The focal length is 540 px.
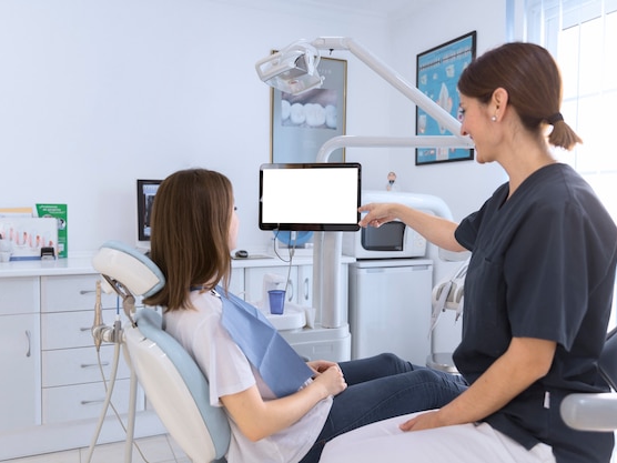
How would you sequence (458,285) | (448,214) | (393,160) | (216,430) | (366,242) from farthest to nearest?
1. (393,160)
2. (366,242)
3. (448,214)
4. (458,285)
5. (216,430)

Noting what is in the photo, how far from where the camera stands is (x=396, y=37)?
3.65 metres

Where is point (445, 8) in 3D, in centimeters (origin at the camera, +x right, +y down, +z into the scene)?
(82, -133, 320)

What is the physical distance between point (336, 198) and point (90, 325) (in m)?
1.48

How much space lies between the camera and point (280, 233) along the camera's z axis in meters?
2.60

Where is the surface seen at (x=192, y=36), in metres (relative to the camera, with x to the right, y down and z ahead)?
(-0.67, -1.13, 3.10)

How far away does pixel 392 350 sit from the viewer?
3.10m

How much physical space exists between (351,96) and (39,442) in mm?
2662

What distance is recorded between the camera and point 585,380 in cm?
98

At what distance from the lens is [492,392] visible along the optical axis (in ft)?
3.16

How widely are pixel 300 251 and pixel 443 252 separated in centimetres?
128

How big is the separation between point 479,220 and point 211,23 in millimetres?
2379

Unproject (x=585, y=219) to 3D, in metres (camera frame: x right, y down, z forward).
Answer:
(0.47, -0.02, 0.91)

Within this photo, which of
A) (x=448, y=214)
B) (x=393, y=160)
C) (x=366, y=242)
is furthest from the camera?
(x=393, y=160)

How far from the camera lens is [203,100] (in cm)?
314

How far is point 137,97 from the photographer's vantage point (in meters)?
2.98

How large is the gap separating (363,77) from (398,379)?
8.79 feet

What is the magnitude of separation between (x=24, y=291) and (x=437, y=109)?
188 cm

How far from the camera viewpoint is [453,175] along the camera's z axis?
3.15 m

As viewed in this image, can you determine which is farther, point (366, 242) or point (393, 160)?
point (393, 160)

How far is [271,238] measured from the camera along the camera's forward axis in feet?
10.9

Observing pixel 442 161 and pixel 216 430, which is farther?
pixel 442 161
